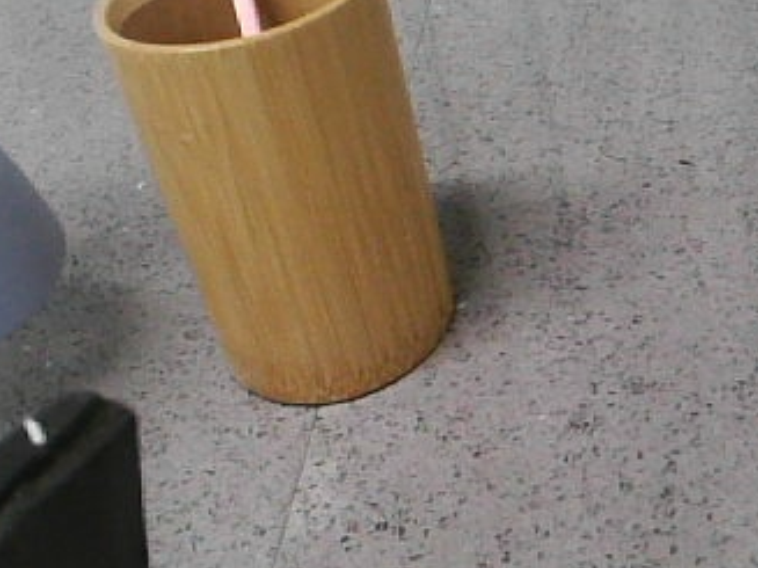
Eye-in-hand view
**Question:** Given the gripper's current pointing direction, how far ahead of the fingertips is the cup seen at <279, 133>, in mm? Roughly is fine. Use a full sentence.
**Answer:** The approach depth from the fingertips to the cup seen at <279, 133> is about 193 mm.

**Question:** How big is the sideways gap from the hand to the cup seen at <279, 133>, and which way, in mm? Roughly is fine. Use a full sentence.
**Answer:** Lining my fingers up with the cup seen at <279, 133> takes a sideways move of 61 mm left.

